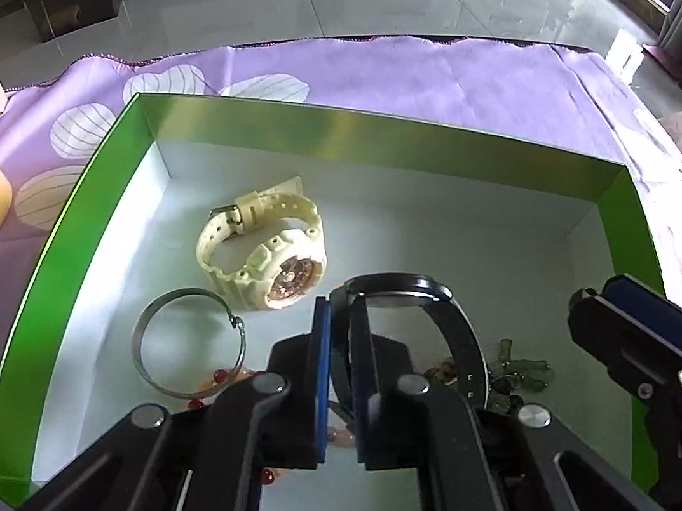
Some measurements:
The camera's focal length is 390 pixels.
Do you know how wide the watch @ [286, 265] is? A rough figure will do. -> 61 millimeters
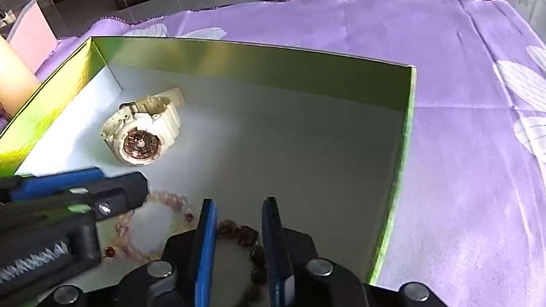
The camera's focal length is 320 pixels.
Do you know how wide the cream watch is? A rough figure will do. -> 60 millimeters
